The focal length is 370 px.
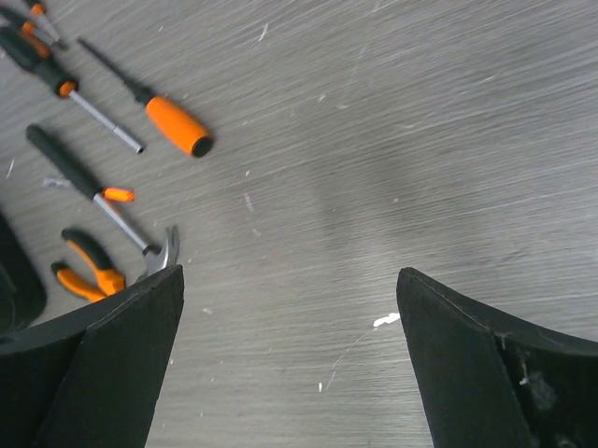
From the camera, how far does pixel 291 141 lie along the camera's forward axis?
0.29m

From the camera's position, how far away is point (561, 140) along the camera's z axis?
0.23 metres

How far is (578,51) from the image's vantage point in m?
0.22

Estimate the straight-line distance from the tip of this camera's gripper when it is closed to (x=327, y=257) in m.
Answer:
0.15

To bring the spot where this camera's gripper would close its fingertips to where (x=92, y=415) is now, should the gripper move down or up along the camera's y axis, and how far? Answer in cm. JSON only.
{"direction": "down", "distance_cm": 2.5}

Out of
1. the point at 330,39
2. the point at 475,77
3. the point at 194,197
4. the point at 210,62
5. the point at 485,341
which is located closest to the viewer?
the point at 485,341

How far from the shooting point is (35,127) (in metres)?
0.38

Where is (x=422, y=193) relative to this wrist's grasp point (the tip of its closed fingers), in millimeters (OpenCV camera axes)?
(95, -43, 115)

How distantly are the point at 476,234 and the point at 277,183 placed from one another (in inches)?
6.14

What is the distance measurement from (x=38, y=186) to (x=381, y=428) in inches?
17.01

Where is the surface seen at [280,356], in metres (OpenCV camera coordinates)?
(-0.012, 0.114, 0.327)

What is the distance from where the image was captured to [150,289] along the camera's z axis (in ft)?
0.38

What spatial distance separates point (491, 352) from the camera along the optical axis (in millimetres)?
77

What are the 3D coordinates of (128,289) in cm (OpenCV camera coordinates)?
(-5.1, 1.9, 11.2)

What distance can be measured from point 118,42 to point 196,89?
0.325 feet

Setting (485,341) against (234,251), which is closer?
(485,341)

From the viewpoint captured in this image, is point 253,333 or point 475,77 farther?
point 253,333

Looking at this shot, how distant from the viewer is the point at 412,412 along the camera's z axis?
0.955 ft

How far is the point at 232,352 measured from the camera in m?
0.35

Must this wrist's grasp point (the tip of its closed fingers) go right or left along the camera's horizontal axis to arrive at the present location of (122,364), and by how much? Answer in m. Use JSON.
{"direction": "left", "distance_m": 0.043}

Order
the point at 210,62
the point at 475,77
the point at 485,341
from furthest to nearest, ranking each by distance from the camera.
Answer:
the point at 210,62 → the point at 475,77 → the point at 485,341

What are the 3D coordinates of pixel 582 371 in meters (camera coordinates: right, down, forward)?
(0.042, 0.021, 0.053)

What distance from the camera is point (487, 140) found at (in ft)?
0.80

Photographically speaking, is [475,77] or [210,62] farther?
[210,62]

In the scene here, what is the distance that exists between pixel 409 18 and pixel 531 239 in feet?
0.56

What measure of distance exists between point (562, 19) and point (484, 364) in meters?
0.24

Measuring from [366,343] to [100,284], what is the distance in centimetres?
26.8
